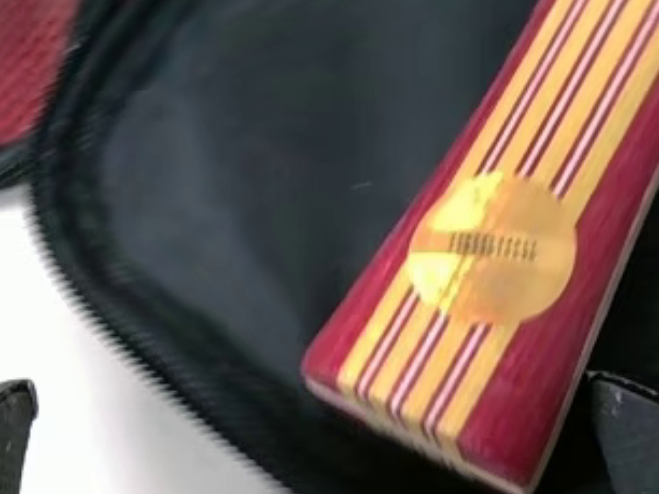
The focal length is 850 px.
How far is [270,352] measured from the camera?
134mm

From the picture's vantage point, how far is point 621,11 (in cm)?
12.2

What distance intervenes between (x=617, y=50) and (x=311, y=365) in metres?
0.06

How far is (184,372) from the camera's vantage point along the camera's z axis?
5.41 inches

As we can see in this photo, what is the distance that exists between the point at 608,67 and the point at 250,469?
0.254 ft

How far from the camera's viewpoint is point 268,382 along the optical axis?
0.13 metres

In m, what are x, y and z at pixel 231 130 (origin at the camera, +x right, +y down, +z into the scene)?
(-0.017, -0.020, 0.148)

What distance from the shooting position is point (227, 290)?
14.0 cm

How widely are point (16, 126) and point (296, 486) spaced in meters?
0.09

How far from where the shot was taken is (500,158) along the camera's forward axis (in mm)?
116

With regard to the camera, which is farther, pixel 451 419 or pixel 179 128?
pixel 179 128

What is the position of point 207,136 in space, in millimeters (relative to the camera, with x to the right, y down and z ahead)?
(-21, -19, 149)

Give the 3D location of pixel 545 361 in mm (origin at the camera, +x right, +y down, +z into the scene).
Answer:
(26, 14, 107)

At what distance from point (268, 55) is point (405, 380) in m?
0.07

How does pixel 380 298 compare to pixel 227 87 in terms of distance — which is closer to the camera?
pixel 380 298

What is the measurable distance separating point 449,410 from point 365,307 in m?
0.02

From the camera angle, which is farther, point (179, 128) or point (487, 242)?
point (179, 128)

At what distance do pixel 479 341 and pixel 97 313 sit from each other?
7.0 centimetres

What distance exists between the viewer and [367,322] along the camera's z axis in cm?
11.2

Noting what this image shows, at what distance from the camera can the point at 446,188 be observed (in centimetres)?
11.7

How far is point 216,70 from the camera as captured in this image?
0.502ft
